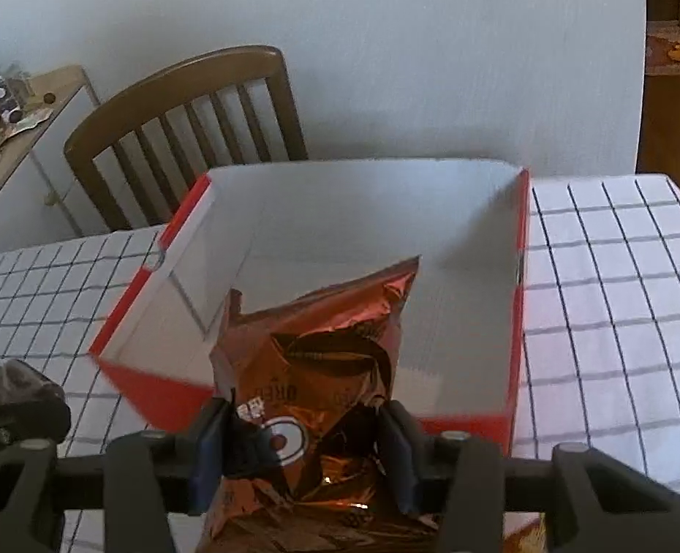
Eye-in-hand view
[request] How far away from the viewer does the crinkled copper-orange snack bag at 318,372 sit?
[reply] ~12.9 cm
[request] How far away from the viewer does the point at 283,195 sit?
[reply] ~46.7 cm
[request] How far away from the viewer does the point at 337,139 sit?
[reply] ~123.8 cm
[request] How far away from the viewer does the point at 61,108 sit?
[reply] ~99.1 cm
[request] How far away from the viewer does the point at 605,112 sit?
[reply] ~115.0 cm
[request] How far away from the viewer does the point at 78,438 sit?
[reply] ~42.1 cm
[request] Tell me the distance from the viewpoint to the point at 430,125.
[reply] ~120.4 cm
